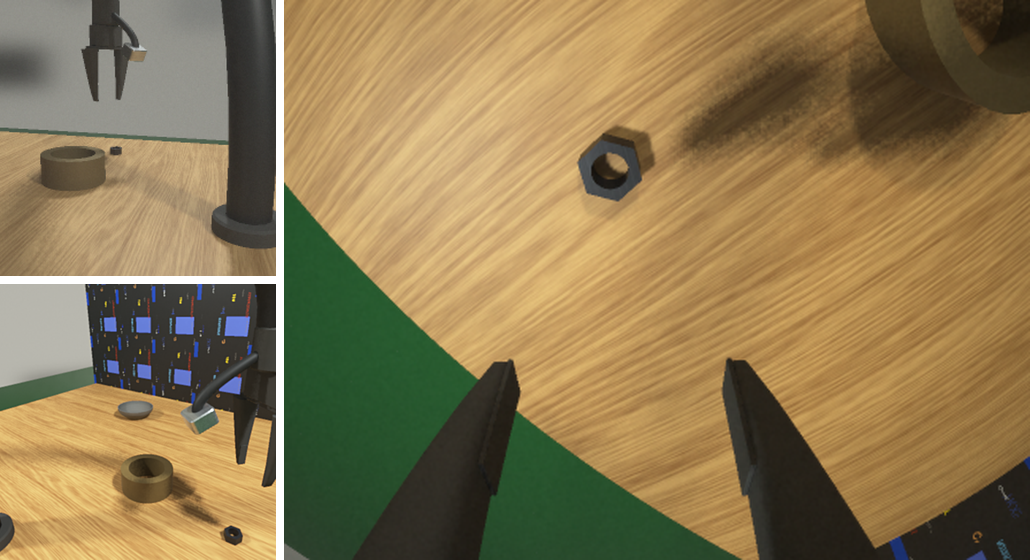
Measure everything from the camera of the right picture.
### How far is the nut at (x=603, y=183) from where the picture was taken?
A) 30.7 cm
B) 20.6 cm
B

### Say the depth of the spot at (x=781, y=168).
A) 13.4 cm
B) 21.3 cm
B

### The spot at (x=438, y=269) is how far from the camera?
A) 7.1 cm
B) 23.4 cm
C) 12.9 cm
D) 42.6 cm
B

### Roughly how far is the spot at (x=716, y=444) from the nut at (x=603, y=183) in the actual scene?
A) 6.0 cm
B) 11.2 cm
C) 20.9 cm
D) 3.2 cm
C

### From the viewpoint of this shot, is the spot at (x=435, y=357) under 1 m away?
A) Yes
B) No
B

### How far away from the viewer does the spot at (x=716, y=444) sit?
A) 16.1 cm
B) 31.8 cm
B

